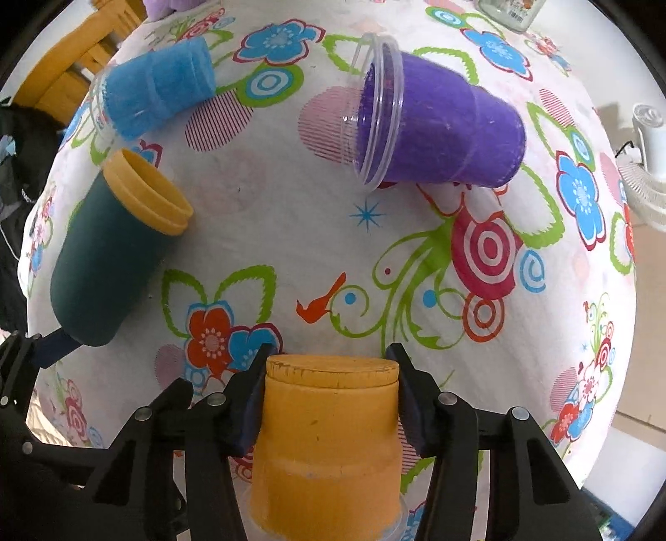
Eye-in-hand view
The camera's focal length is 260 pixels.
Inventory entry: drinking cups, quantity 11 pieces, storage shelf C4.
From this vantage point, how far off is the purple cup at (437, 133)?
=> Maybe 7.8 cm.
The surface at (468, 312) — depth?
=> Maybe 13.1 cm.
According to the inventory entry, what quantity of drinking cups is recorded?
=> 11 pieces
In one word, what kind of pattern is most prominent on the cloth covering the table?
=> Floral
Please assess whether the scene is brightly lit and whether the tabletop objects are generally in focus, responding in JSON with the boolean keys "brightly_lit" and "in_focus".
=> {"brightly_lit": true, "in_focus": true}
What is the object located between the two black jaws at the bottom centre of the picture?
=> An orange cup
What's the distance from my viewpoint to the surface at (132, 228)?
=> 9.3 cm from the camera.
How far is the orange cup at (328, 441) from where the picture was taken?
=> 7.4 cm from the camera.
